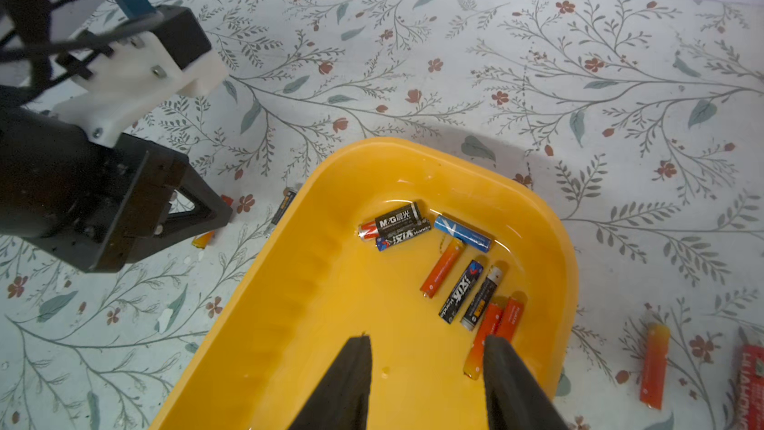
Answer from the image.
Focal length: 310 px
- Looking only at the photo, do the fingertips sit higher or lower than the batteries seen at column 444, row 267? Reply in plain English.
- The fingertips are lower in the photo.
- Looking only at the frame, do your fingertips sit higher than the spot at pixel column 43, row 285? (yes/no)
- No.
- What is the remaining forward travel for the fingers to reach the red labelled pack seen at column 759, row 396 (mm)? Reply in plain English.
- Along the gripper's pointing direction, the red labelled pack seen at column 759, row 396 lies ahead of the fingertips by 40 millimeters.
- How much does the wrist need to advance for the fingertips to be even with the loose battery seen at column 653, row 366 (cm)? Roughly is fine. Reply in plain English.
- Counting only the direction the gripper points, the loose battery seen at column 653, row 366 is ahead of the jaw tips by 6 centimeters.
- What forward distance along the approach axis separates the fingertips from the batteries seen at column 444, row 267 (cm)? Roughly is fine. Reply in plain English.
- Measured along the approach axis, the fingertips are short of the batteries seen at column 444, row 267 by 11 centimeters.
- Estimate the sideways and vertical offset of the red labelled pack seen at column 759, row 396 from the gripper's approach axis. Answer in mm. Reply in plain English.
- In the end effector's frame, pointing the fingers straight at the red labelled pack seen at column 759, row 396 calls for a shift of 181 millimeters to the right and 85 millimeters down.
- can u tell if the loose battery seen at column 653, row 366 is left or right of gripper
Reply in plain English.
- To bring the tool in line with the loose battery seen at column 653, row 366, nudge it right.
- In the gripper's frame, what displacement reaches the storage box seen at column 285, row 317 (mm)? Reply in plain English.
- In the tool frame, the offset from the fingertips to the storage box seen at column 285, row 317 is 97 millimeters to the left, 81 millimeters down and 84 millimeters forward.
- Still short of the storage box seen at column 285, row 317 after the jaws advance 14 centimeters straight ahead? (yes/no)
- No.
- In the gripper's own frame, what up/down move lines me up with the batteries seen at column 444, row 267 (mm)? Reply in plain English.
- The up/down move of the end effector in its own frame that lines it up with the batteries seen at column 444, row 267 is 61 millimeters down.
